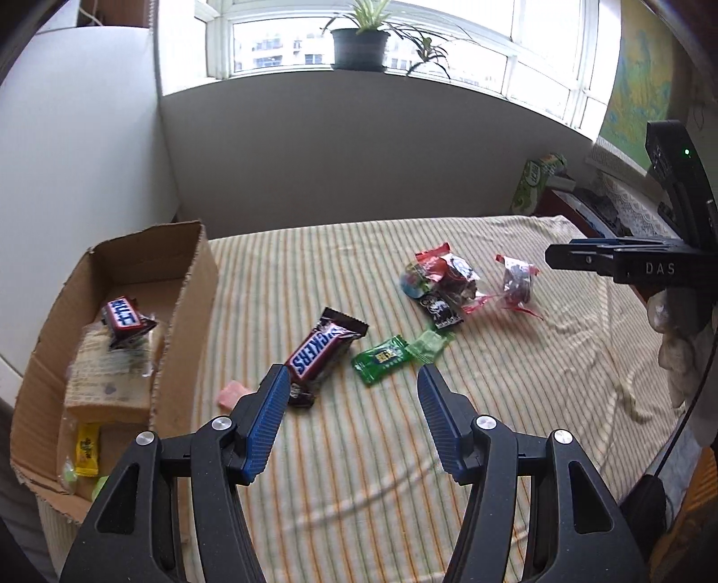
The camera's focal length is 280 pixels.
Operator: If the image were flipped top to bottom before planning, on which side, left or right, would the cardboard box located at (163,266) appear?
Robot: left
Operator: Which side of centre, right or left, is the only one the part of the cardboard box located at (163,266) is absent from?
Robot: right
